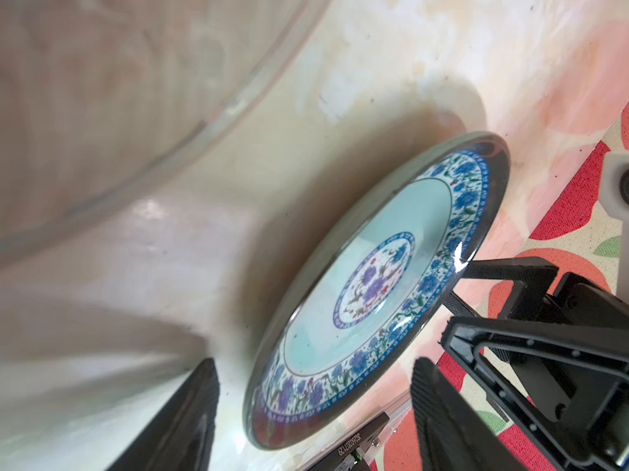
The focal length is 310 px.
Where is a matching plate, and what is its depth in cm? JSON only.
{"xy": [362, 297], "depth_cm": 14.4}
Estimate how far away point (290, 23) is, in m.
0.061
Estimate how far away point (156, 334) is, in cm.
8.0
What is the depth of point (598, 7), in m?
0.171
